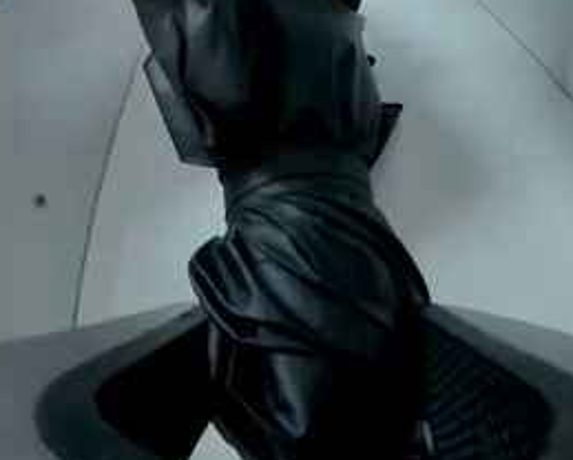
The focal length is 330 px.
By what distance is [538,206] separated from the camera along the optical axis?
0.905 ft

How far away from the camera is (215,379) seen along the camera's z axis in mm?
93

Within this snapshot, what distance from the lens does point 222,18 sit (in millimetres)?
108

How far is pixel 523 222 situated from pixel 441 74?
0.740 ft

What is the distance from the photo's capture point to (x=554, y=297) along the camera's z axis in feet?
0.788

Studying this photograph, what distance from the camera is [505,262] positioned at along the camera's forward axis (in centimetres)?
26.6

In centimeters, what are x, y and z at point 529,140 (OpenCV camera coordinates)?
(27.0, -8.9, 30.5)

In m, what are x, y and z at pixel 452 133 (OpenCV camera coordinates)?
(0.186, -0.103, 0.335)

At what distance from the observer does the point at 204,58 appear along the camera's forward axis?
119 mm

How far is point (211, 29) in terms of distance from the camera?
0.111 metres

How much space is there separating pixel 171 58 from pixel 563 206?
0.355 meters

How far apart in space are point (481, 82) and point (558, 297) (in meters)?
0.275

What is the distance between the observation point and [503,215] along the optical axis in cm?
28.3

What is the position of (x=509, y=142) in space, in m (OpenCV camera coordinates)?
(0.246, -0.088, 0.311)

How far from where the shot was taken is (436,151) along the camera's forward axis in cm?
33.1
